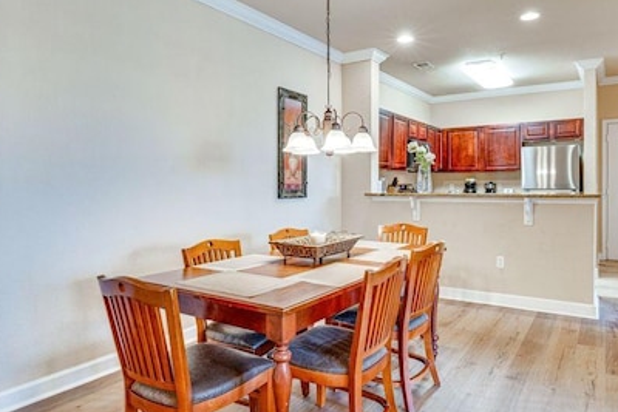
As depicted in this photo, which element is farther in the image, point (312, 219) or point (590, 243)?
point (312, 219)

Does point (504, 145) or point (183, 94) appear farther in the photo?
point (504, 145)

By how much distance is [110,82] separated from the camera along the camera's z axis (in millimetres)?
2938

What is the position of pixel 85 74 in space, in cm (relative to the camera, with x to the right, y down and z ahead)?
(-126, -76, 283)

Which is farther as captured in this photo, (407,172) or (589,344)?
(407,172)

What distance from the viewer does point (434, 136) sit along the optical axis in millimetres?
6591

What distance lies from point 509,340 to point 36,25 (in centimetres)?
352

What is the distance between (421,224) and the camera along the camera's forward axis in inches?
180

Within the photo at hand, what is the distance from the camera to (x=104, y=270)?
293 centimetres

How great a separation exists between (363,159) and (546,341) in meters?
2.52

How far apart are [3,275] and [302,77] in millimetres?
2848

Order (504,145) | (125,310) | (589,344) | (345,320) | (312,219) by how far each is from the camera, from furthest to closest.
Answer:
(504,145) → (312,219) → (589,344) → (345,320) → (125,310)

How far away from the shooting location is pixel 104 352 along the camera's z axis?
298 cm

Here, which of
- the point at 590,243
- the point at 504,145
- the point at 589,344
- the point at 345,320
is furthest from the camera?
the point at 504,145

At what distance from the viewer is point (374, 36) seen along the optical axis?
4295 mm

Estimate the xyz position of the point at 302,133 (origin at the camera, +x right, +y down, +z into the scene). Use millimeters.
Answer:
(-24, -377, 2394)

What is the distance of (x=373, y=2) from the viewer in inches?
140

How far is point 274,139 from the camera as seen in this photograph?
4092 millimetres

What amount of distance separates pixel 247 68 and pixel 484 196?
7.80 feet

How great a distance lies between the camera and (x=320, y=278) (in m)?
2.07

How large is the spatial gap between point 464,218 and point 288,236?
1.94 m

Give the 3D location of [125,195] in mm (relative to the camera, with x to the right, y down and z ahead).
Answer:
(-1111, -68, 3025)

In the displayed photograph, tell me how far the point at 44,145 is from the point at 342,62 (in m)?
3.12
